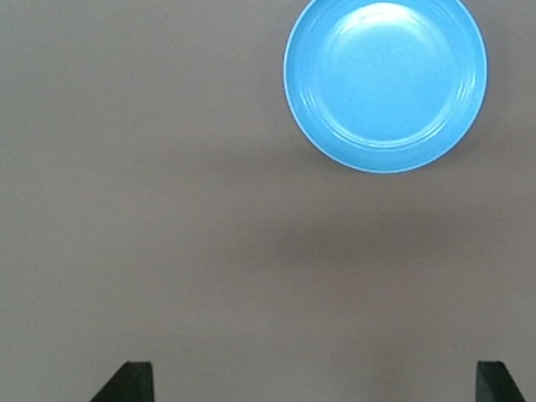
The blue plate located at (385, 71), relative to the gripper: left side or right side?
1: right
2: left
1
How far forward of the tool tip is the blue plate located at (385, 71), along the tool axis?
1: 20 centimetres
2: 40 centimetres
2
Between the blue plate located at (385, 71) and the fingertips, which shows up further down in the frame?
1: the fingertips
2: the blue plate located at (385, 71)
1
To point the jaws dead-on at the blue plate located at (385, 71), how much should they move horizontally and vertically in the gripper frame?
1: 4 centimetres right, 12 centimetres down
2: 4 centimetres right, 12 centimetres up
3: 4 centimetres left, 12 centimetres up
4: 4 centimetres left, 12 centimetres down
2
